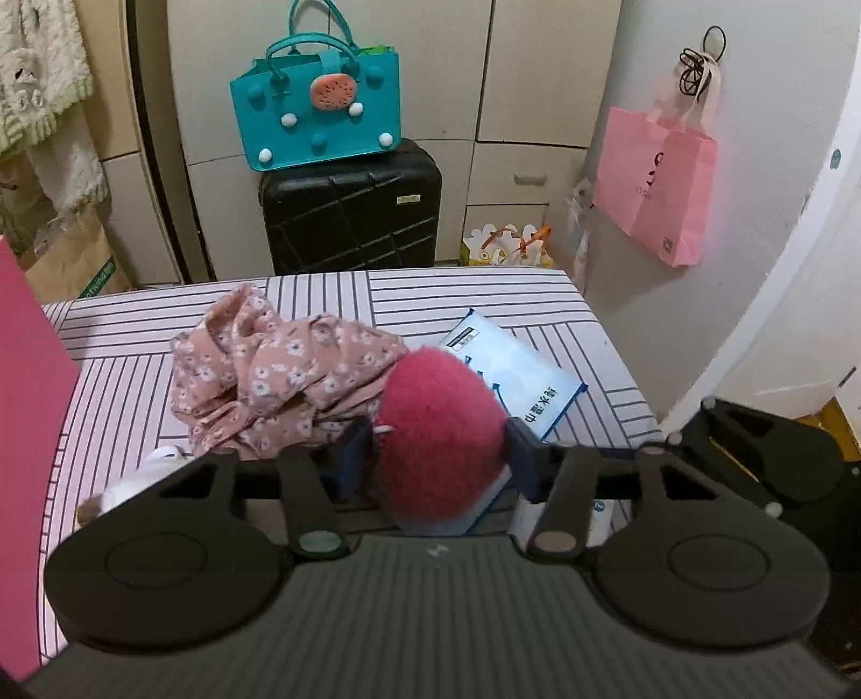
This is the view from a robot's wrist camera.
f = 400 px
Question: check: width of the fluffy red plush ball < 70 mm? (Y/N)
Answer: Y

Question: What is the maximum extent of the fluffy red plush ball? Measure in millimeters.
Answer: 62 mm

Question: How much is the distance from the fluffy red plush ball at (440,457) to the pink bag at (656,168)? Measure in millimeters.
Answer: 778 mm

